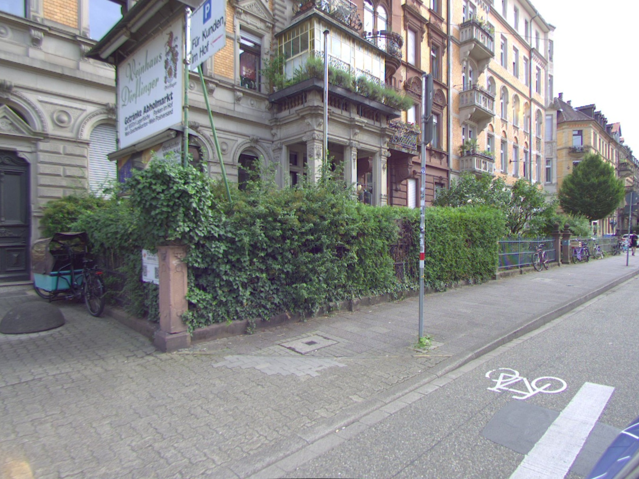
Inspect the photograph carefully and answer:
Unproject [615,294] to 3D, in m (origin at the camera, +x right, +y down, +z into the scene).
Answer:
(7.76, 1.39, 10.48)

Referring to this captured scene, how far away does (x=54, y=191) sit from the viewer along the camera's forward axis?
30.0 ft

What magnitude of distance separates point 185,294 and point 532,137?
3551 cm

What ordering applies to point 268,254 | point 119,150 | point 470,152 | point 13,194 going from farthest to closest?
point 470,152
point 13,194
point 119,150
point 268,254

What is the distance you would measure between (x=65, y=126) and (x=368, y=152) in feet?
33.1

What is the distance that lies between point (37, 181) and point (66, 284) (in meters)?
3.38

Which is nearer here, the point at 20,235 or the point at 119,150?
the point at 119,150

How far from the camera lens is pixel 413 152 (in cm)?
1844

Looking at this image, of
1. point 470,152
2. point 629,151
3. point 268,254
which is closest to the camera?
point 268,254

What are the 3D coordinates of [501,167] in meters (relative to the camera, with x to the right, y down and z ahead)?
(13.12, -5.03, 28.61)

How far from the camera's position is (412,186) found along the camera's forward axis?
67.1 feet

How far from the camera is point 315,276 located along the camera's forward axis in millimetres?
6698

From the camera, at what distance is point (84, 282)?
6.63 meters

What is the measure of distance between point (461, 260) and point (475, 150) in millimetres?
14696

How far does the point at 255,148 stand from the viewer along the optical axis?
13.4m

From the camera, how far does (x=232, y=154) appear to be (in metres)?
12.6

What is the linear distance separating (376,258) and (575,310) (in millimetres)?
4336

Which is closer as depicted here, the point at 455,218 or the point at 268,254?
the point at 268,254

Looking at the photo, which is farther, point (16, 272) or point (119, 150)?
point (16, 272)

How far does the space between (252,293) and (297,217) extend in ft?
4.34

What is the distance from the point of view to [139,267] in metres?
5.63

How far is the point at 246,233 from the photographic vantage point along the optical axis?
18.3 ft

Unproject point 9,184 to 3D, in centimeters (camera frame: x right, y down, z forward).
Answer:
(-696, -120, 882)
